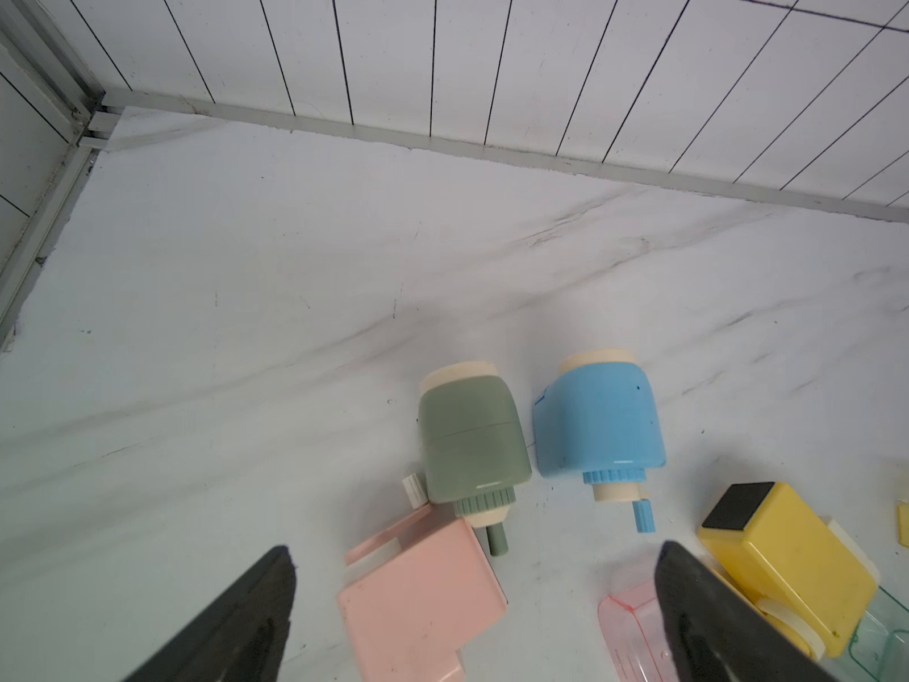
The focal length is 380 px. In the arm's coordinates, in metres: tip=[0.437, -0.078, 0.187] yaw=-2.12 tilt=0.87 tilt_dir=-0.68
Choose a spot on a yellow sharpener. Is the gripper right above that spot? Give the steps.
Yellow sharpener: pixel (794, 566)
Going straight down, the gripper lands at: (427, 534)
Error right in the picture ~ 0.219 m
Error up in the picture ~ -0.019 m
Picture right, in the arm's axes = (cos(yaw), sin(yaw)) = (cos(-2.12), sin(-2.12)) = (-0.522, -0.853)
Picture up, in the arm's axes = (-sin(yaw), cos(yaw)) = (0.853, -0.522)
Move = error right * picture right + error up * picture up = 0.219 * (-0.522, -0.853) + (-0.019) * (0.853, -0.522) = (-0.131, -0.177) m
New position = tip + move = (0.437, -0.078) + (-0.131, -0.177) = (0.306, -0.255) m
Distance to move = sqrt((-0.131)**2 + (-0.177)**2) = 0.220 m
Lined up (within 0.02 m)? 0.220 >= 0.02, so no
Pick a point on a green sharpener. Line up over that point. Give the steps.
Green sharpener: pixel (472, 434)
Going straight down, the gripper lands at: (427, 534)
Error right in the picture ~ 0.020 m
Error up in the picture ~ 0.044 m
Picture right, in the arm's axes = (cos(yaw), sin(yaw)) = (cos(-2.12), sin(-2.12)) = (-0.522, -0.853)
Picture up, in the arm's axes = (-sin(yaw), cos(yaw)) = (0.853, -0.522)
Move = error right * picture right + error up * picture up = 0.020 * (-0.522, -0.853) + 0.044 * (0.853, -0.522) = (0.027, -0.040) m
New position = tip + move = (0.437, -0.078) + (0.027, -0.040) = (0.464, -0.118) m
Distance to move = sqrt(0.027**2 + (-0.040)**2) = 0.048 m
Already lined up (within 0.02 m)? 0.048 >= 0.02, so no
